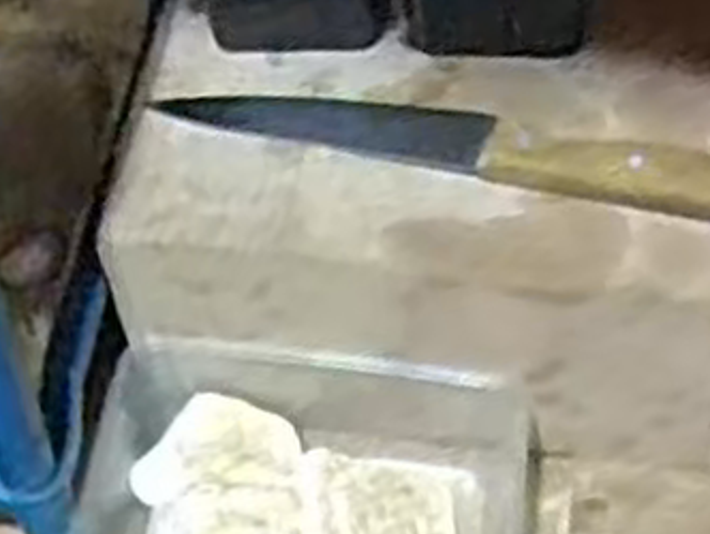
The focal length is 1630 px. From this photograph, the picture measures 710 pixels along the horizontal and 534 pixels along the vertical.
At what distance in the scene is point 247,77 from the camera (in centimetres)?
68.4

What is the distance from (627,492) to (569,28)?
7.95 inches

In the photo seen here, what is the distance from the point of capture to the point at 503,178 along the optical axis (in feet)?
2.067

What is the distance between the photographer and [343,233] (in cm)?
63.0

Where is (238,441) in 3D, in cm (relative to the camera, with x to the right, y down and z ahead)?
(-4.9, 7.3, 68.8)

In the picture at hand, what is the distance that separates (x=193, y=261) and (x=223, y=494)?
0.321 feet

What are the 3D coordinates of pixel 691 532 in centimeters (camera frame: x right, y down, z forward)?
(14.3, 11.3, 68.8)

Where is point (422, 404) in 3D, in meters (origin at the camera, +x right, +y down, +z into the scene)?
(0.030, 0.062, 0.735)

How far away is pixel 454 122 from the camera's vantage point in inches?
25.92

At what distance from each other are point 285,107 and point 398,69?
0.050 m

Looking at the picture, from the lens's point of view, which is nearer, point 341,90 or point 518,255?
point 518,255

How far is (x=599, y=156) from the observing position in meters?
0.622

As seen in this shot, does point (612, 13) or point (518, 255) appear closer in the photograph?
point (518, 255)

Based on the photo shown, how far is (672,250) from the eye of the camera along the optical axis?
0.623 meters

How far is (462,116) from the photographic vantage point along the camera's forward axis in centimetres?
65.8

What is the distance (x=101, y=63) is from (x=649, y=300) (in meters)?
0.268

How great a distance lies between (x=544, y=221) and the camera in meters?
0.632

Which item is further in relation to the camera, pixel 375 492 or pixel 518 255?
pixel 375 492

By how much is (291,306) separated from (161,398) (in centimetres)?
10.3

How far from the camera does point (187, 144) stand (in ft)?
2.178

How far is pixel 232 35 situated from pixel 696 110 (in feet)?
0.640
